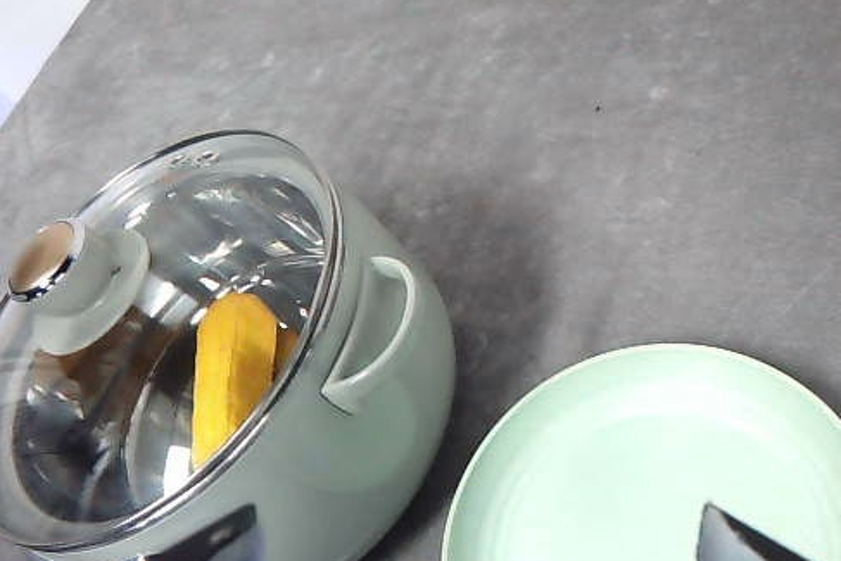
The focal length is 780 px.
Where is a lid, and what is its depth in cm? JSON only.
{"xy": [75, 432], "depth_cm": 44.4}
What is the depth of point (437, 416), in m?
0.411
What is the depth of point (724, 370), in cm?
36.9
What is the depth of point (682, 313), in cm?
41.9
